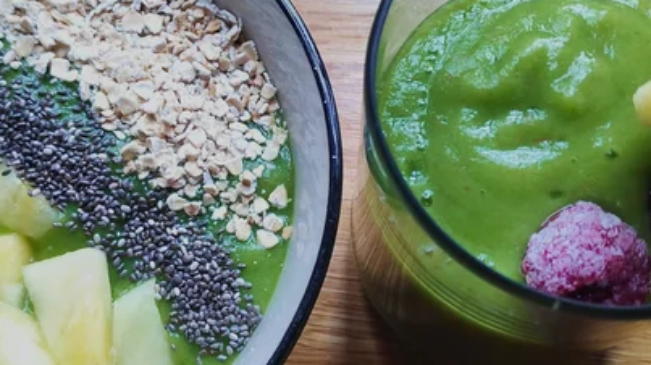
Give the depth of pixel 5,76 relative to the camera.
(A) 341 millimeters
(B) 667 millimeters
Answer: A
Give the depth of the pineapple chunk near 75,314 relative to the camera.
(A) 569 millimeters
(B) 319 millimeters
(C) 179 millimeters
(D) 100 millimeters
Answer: B
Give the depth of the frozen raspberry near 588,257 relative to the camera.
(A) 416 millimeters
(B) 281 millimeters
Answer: B
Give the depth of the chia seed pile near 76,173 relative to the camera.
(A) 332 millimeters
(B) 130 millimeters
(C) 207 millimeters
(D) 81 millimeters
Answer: A
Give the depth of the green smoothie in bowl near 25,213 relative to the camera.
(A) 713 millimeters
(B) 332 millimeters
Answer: B
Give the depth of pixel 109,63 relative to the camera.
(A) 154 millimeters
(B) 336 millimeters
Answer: B
